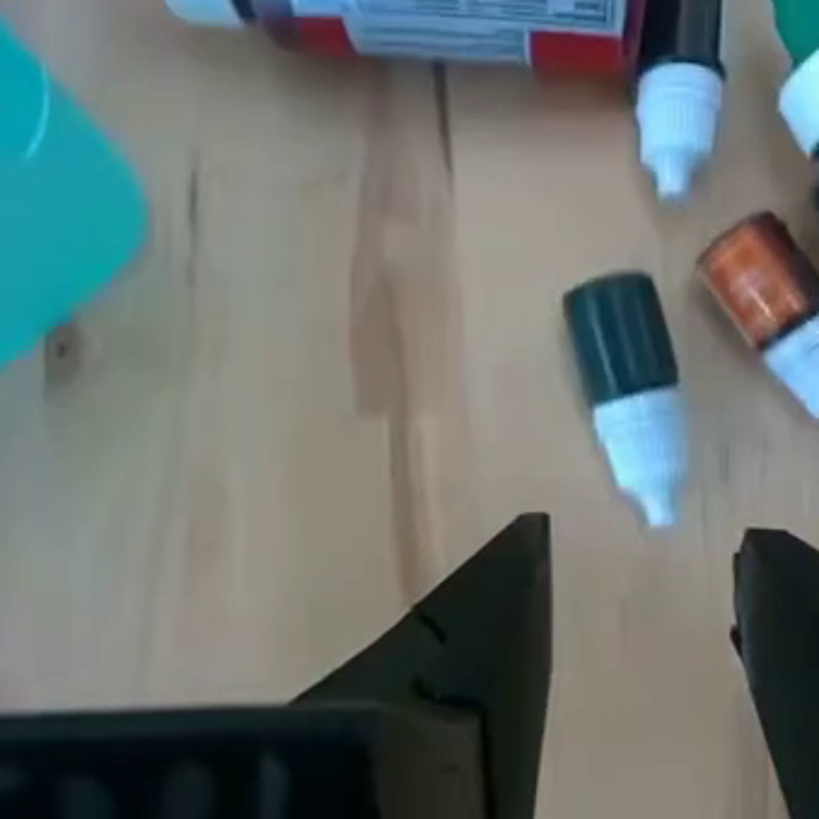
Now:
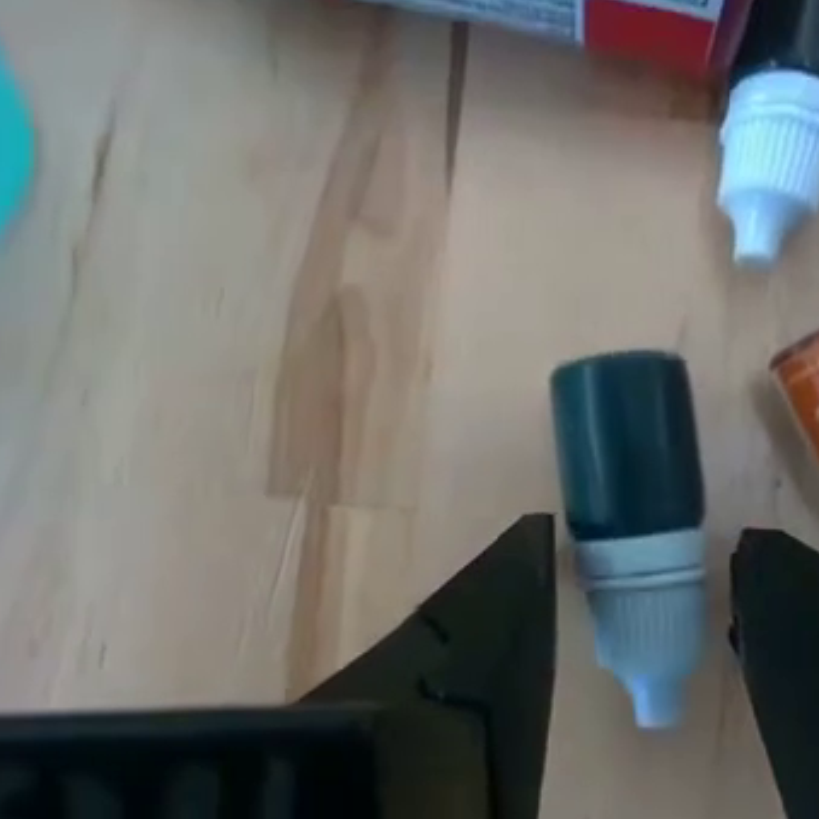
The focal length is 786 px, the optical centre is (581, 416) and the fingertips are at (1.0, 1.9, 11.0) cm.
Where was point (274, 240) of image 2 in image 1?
[330, 236]
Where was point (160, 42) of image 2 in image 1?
[218, 103]
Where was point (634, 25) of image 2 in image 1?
[564, 48]
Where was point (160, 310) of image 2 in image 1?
[258, 299]
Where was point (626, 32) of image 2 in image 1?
[560, 54]
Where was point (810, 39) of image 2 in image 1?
[686, 40]
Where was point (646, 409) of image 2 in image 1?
[630, 310]
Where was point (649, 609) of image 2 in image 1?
[650, 439]
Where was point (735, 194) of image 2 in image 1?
[653, 153]
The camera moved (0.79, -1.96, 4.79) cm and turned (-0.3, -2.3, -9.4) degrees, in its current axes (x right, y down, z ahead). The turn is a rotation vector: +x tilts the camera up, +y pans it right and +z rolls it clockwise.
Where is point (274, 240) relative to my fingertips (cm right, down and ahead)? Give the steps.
Same point in image 1: (330, 236)
Lens distortion: small
Without the rotation = (330, 236) rotated by (0.3, 2.3, 9.4) degrees = (397, 198)
Parallax in x = 397 − 274 = 123 px
Pixels from centre = 397 − 581 = -184 px
Depth = (focal length × move right − pixels from centre × move ahead) ÷ parallax = (786 × 0.79 − (-184) × 4.79) ÷ 123 = (620.94 − (-881.36)) ÷ 123 = 1502.3 ÷ 123 = 12.2 cm
Right of the camera = (x − centre x) × depth ÷ focal length = (274 − 581) × 12.2 ÷ 786 = -4.8 cm
Down from the camera = (y − centre y) × depth ÷ focal length = (240 − 416) × 12.2 ÷ 786 = -2.7 cm
Offset = (right, down, depth) − fingertips = (-4.8, -2.7, 12.2) − (1.0, 1.9, 11.0) = (-5.8, -4.6, 1.2) cm
If I closed now, would that point be between the fingertips? no
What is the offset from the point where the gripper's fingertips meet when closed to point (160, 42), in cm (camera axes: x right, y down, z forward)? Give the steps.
Same point in image 1: (218, 103)
Lens distortion: small
Without the rotation = (218, 103) rotated by (0.3, 2.3, 9.4) degrees = (310, 52)
Parallax in x = 310 − 160 = 150 px
Pixels from centre = 310 − 581 = -271 px
Depth = (focal length × move right − pixels from centre × move ahead) ÷ parallax = (786 × 0.79 − (-271) × 4.79) ÷ 150 = (620.94 − (-1298.09)) ÷ 150 = 1919.03 ÷ 150 = 12.8 cm
Right of the camera ≈ -7.0 cm
Down from the camera ≈ -6.2 cm
Offset = (right, down, depth) − fingertips = (-7.0, -6.2, 12.8) − (1.0, 1.9, 11.0) = (-8.0, -8.1, 1.8) cm
If I closed now, would that point be between the fingertips? no
